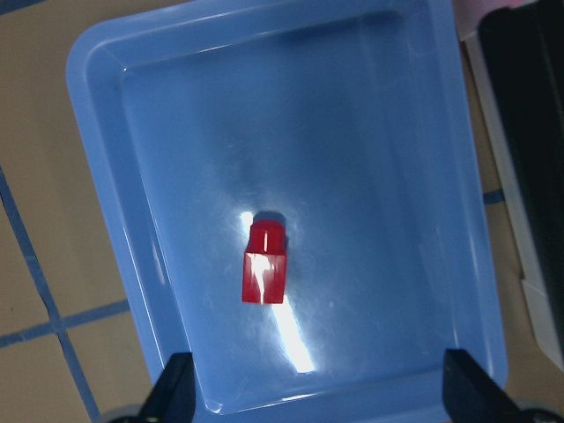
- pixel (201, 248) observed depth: 32.0 cm.
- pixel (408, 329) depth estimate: 32.7 cm.
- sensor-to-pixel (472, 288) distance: 28.8 cm.
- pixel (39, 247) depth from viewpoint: 32.2 cm.
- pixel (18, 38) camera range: 29.6 cm.
